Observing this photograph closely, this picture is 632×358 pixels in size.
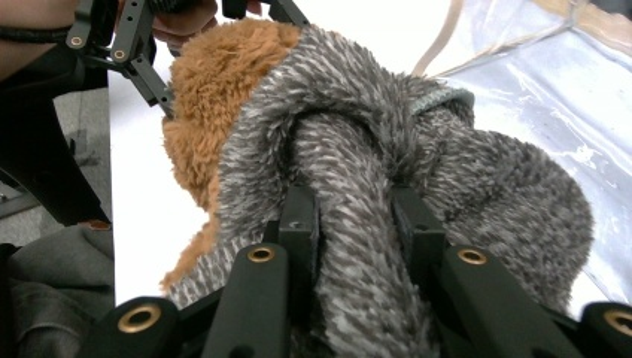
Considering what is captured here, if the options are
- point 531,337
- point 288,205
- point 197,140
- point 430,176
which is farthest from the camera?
point 197,140

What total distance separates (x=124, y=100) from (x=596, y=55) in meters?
0.494

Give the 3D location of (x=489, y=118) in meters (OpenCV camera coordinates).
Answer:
(0.155, -0.054, 0.288)

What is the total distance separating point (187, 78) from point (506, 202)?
0.161 meters

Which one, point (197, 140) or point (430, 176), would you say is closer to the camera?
point (430, 176)

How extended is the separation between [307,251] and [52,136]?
0.481 metres

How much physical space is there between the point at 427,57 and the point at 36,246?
1.441 feet

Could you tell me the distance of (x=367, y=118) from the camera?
0.304 feet

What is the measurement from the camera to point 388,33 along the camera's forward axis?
383 mm

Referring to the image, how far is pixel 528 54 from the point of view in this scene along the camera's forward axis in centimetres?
33.5

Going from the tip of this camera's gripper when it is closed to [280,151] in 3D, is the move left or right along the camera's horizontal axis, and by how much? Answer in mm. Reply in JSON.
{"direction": "left", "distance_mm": 19}

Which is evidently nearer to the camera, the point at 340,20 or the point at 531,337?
the point at 531,337

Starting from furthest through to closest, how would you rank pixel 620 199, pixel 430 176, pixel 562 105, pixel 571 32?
pixel 571 32, pixel 562 105, pixel 620 199, pixel 430 176

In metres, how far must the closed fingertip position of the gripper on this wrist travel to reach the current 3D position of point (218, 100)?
0.093

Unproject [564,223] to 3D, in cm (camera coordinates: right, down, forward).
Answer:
(7.2, 1.3, 9.3)

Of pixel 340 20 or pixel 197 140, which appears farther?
pixel 340 20

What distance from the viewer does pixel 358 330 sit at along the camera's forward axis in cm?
6.4

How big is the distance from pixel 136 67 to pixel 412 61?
27.0cm

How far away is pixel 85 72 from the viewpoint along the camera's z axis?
0.367 meters

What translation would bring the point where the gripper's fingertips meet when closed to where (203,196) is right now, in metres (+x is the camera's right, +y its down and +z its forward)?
(-0.070, 0.003, 0.063)

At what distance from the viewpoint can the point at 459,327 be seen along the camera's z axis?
0.200 ft

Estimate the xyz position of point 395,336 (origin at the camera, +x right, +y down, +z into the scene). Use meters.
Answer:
(0.016, 0.031, 0.064)

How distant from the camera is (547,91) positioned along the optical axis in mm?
300

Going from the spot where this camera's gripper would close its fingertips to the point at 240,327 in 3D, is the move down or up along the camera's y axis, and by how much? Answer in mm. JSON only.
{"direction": "down", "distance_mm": 17}

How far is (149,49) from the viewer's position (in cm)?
22.5

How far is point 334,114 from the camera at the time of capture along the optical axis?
9.4cm

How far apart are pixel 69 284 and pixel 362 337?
1.227ft
